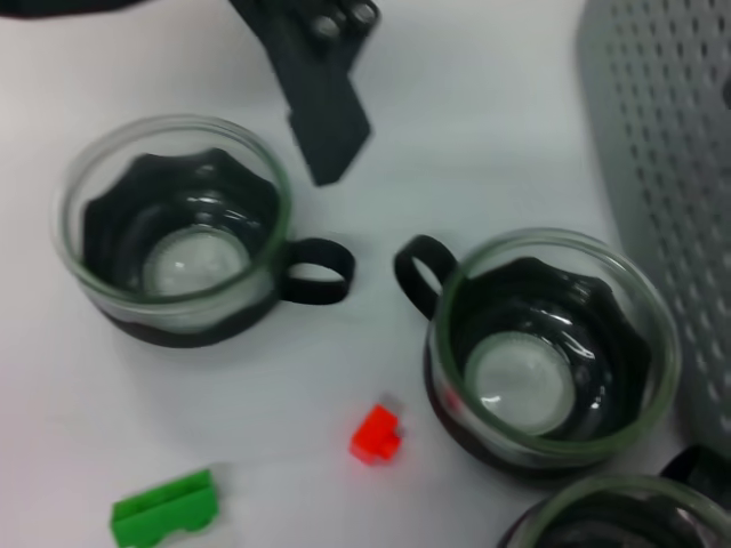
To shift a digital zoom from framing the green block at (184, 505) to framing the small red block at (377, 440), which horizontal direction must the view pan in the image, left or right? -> Right
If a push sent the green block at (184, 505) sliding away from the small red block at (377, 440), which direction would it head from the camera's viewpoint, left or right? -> Left
